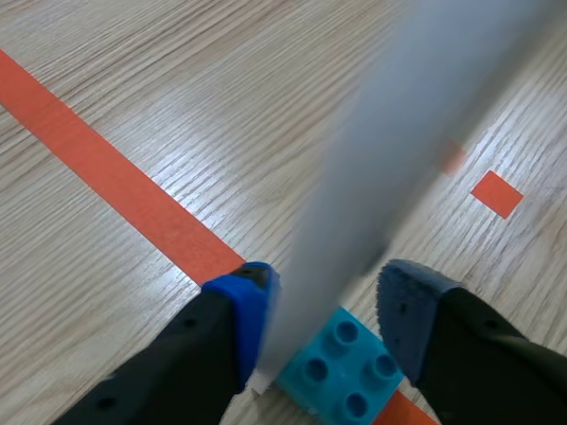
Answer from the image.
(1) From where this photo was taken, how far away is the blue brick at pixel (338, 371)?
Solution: 0.134 meters.
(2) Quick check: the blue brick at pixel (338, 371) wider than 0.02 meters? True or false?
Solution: True.
